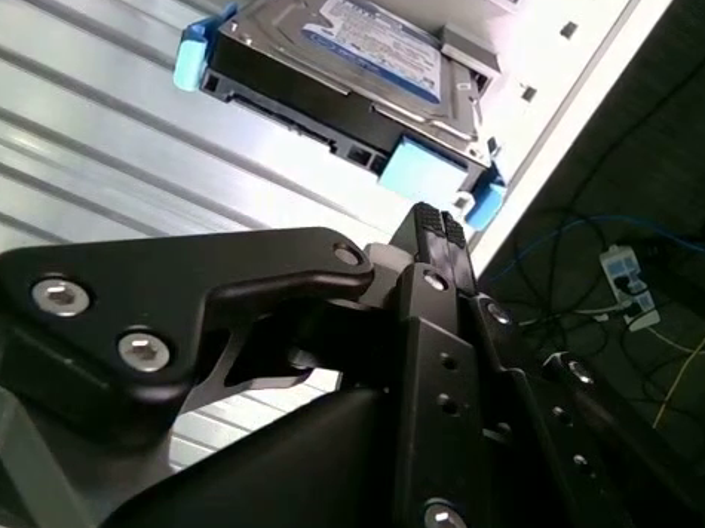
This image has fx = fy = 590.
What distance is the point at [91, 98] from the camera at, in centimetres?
37.4 cm
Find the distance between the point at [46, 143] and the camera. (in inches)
15.5 in
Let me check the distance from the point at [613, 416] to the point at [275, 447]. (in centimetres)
6.7 cm
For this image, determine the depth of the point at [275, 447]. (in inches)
2.9 in
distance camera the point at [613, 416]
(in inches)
4.1 in
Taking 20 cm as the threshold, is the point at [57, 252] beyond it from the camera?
no
